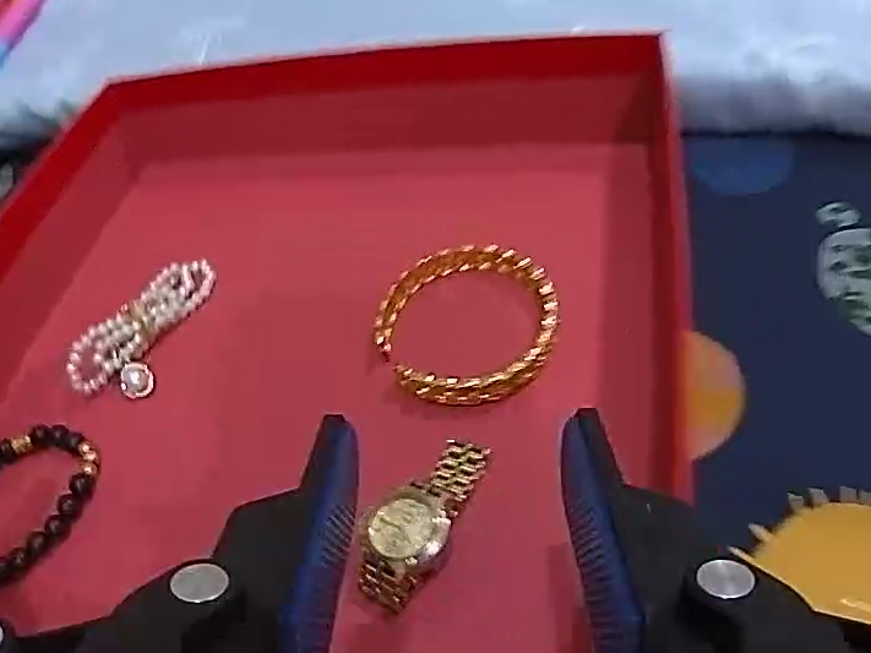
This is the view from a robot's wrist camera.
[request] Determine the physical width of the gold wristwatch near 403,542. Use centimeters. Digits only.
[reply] 1.9
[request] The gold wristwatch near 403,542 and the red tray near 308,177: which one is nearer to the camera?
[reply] gold wristwatch
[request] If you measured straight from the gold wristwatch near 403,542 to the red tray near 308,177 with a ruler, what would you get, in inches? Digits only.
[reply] 6.8
